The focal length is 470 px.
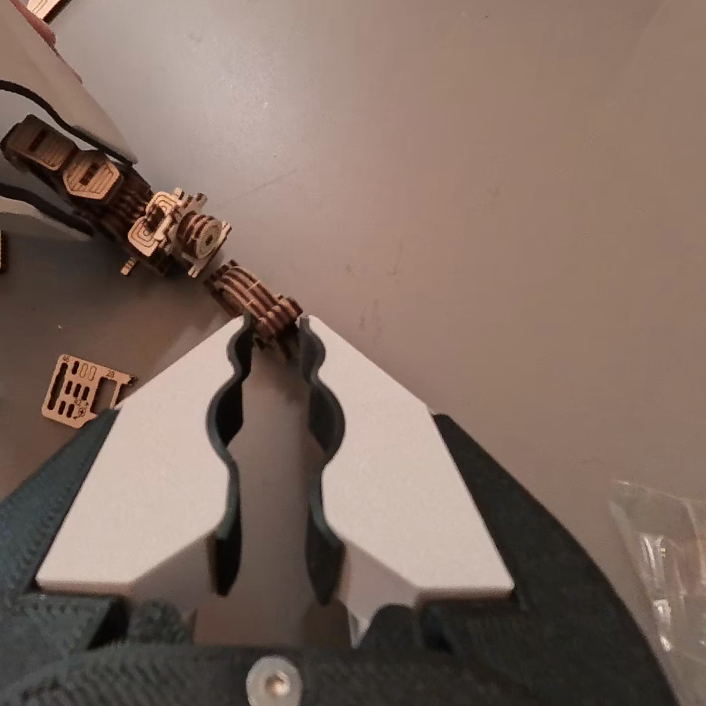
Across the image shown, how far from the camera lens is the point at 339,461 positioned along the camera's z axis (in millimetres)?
83

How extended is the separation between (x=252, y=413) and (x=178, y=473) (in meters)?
0.104

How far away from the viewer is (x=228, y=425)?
3.90 inches

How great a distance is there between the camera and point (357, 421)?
0.307 feet

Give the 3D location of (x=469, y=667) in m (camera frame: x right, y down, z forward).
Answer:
(0.012, 0.035, 0.054)

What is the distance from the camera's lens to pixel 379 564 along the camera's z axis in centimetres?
6.7

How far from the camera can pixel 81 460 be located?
0.075 m

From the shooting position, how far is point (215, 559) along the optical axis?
0.220 ft

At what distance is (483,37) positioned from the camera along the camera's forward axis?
19.6cm

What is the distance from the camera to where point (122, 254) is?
0.196 metres

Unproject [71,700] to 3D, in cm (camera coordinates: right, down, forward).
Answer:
(-2.9, 3.6, 4.4)

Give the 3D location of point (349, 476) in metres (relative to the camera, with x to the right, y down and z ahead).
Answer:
(-0.002, 0.021, 0.080)

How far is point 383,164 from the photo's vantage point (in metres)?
0.191
